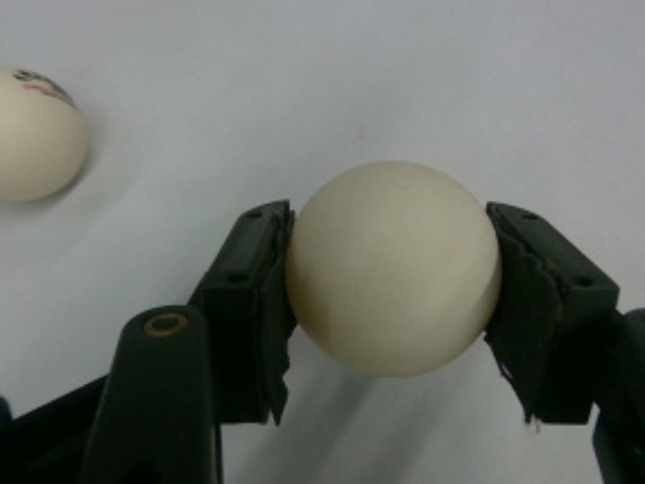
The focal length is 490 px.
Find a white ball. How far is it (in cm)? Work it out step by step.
Position in the image: (7, 121)
Endpoints: (9, 68), (9, 200)
Apparent size = 200 - 68 = 132 px
Actual size ≈ 3.7 cm
Depth = focal length * actual size / apparent size = 490 * 3.7 / 132 = 13.7 cm
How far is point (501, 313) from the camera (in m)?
0.08
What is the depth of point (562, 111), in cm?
17.2
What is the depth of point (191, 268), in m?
0.15
